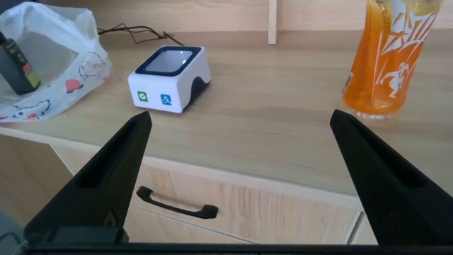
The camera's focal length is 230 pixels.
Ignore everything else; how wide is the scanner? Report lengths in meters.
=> It's about 0.136 metres across.
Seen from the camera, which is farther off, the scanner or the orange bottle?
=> the scanner
